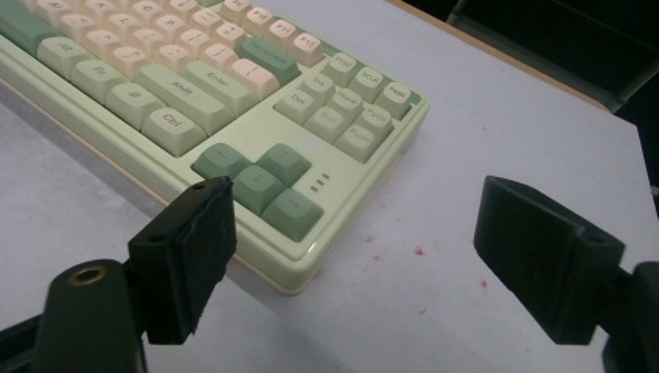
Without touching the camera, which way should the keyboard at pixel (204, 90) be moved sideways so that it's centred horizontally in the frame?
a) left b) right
b
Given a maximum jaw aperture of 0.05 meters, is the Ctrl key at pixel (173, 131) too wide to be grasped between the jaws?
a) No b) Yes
a
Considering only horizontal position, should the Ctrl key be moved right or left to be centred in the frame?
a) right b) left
a
